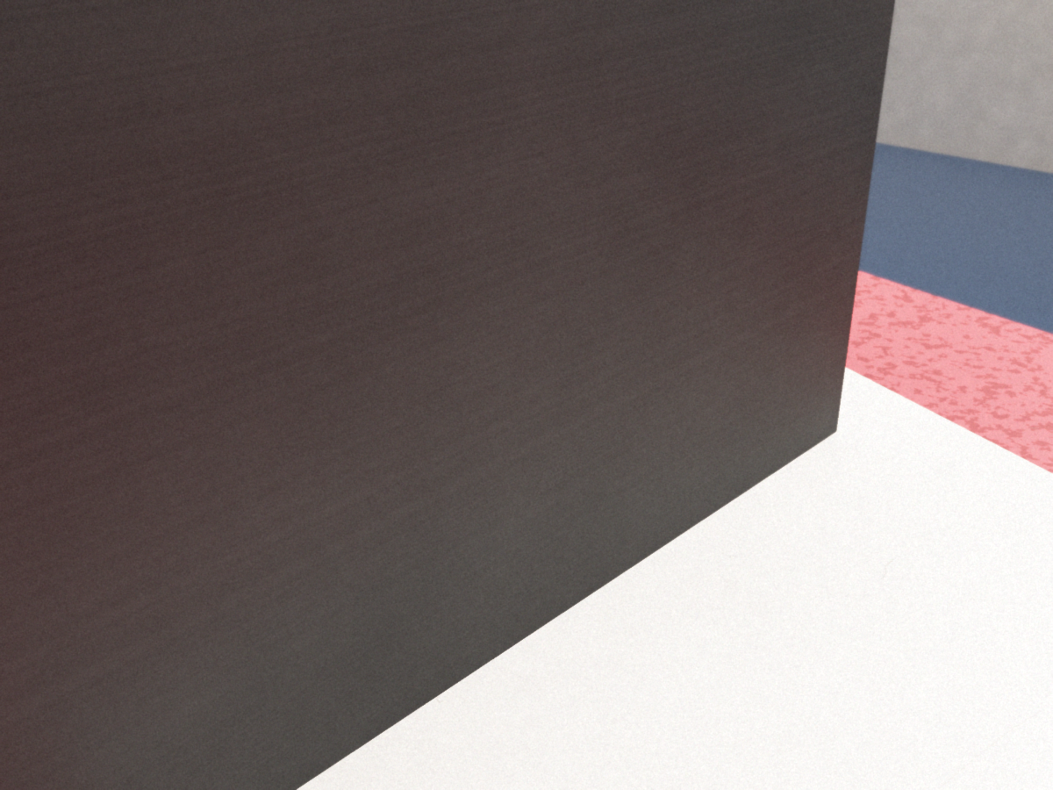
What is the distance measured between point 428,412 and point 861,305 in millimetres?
298

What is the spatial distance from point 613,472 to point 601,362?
0.032 metres

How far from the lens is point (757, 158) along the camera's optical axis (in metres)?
0.337

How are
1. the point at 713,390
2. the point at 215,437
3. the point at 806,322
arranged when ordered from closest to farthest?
the point at 215,437
the point at 713,390
the point at 806,322

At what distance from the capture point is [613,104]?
28.5 cm

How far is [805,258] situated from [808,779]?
150 mm

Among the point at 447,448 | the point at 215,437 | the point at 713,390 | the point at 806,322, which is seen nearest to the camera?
the point at 215,437

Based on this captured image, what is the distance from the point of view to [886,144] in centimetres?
390.6

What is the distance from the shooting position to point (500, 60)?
0.254 m

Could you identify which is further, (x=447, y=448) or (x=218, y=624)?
(x=447, y=448)

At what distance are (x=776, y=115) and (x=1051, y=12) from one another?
11.723 ft

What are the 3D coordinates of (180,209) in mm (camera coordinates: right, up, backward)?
(-53, 28, -209)

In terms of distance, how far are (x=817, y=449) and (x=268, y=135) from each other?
0.239m

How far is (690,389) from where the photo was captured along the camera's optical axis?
345 millimetres

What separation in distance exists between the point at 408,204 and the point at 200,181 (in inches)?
1.84

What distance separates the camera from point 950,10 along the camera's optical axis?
3680 millimetres

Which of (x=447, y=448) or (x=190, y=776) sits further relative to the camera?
(x=447, y=448)

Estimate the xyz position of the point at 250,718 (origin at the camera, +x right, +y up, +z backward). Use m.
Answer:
(-0.051, -0.060, -0.255)

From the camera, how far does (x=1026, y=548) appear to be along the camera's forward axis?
1.190 feet

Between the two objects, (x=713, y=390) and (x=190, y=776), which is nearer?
(x=190, y=776)

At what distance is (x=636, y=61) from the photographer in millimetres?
287

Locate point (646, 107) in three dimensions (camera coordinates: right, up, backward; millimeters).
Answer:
(26, 62, -294)

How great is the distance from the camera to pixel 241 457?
0.234 m
